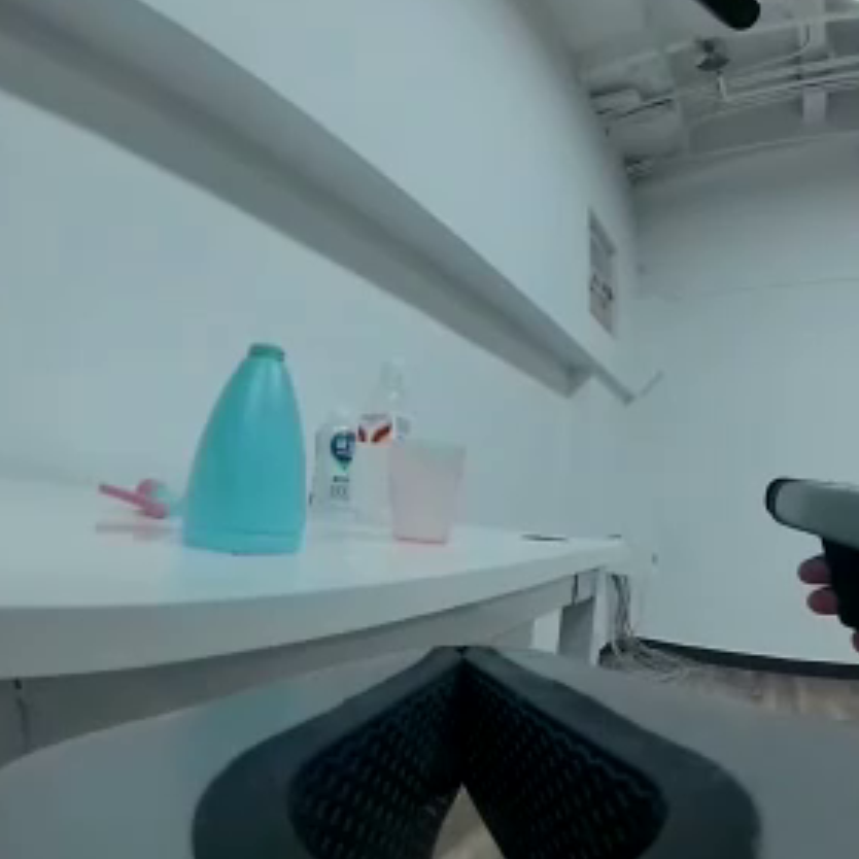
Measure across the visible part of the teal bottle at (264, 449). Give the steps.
Physical size ≈ 7.1 cm
Opposite edges: (196, 449), (304, 449)
Apparent size = 304 − 196 = 108 px
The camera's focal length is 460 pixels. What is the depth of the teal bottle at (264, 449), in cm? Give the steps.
Depth = focal length × physical size ÷ apparent size = 460 × 7.1 ÷ 108 = 30.2 cm
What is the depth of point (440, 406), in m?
1.387
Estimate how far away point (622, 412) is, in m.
2.657
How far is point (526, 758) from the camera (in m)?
0.074
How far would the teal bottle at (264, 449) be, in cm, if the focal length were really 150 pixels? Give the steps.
Depth = focal length × physical size ÷ apparent size = 150 × 7.1 ÷ 108 = 9.9 cm
